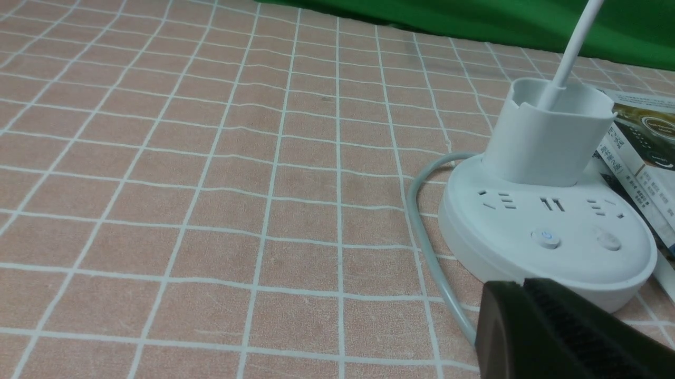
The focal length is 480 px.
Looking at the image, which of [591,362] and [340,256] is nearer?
[591,362]

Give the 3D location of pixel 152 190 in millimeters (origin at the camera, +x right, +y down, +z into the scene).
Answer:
(-130, -3, 332)

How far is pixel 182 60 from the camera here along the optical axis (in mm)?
492

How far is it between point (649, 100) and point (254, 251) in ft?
1.321

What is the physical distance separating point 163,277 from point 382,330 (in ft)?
0.423

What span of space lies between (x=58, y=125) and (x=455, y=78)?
0.392 metres

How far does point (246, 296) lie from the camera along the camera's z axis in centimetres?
27.2

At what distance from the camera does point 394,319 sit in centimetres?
27.0

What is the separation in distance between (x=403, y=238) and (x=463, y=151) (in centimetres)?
12.9

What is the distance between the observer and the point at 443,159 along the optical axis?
39.5 cm

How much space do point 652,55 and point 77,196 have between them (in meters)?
0.683

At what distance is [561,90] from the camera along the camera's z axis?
0.320 m

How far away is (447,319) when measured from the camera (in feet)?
0.901

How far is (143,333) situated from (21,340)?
57 millimetres

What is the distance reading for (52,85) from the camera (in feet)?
1.400

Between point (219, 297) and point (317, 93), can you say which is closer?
point (219, 297)

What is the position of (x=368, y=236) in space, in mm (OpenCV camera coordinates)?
(20, 28, 322)

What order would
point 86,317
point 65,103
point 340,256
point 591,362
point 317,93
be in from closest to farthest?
point 591,362 < point 86,317 < point 340,256 < point 65,103 < point 317,93

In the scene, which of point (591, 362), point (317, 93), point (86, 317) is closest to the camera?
point (591, 362)

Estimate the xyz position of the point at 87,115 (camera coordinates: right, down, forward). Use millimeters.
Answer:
(-208, -66, 395)

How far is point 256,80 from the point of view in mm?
476

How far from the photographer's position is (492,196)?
0.318 metres
